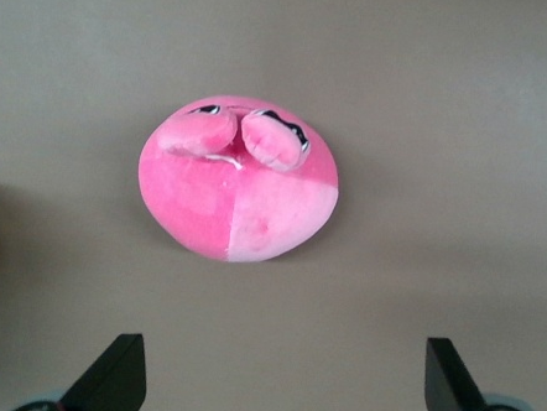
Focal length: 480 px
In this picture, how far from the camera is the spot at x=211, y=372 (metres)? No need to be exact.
0.58 m
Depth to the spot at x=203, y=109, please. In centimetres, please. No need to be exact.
37 cm
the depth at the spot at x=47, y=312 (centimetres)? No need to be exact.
58 cm
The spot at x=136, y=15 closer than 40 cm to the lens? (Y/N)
N
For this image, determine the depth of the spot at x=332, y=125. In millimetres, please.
525 mm
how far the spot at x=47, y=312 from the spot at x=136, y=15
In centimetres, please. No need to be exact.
35 cm
